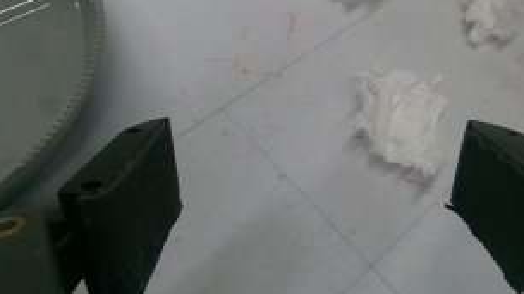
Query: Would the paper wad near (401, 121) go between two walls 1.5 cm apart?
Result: No
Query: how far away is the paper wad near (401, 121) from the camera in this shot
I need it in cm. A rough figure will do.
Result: The depth is 16 cm.
